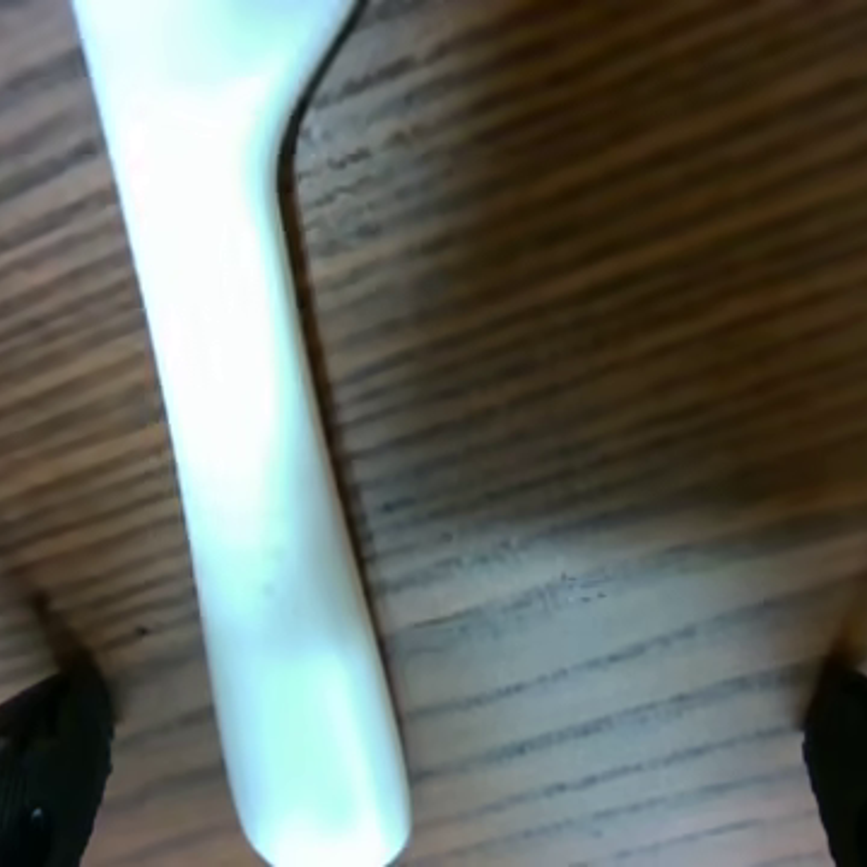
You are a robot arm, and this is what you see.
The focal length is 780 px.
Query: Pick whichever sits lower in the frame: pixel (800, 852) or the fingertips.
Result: Pixel (800, 852).
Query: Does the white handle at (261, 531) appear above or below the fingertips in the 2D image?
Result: Above.
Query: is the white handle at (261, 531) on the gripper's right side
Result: No.
